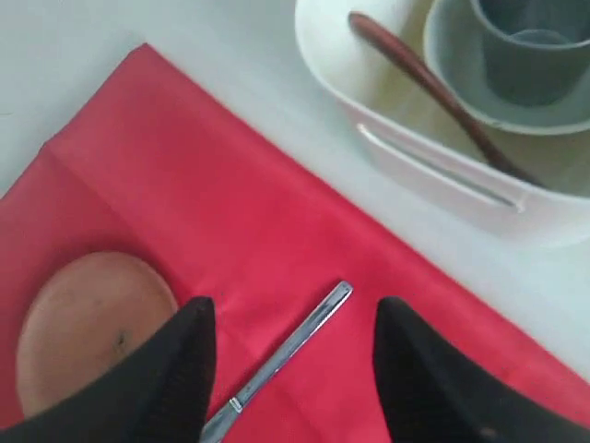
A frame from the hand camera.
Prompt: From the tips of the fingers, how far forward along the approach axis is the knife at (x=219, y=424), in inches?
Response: 5 inches

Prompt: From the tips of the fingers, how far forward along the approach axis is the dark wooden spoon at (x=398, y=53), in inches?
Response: 6 inches

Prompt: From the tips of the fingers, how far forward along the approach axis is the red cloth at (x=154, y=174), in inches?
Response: 10 inches

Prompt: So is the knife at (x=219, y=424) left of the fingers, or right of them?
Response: left

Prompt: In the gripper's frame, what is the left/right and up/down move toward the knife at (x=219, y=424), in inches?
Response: left: 2 inches, down: 7 inches

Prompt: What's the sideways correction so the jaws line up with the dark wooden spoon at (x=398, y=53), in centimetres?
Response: right: 6 centimetres

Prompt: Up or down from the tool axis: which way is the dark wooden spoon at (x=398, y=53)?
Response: up

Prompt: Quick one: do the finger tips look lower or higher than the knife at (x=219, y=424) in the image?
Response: higher

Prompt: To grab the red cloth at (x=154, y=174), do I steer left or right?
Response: left

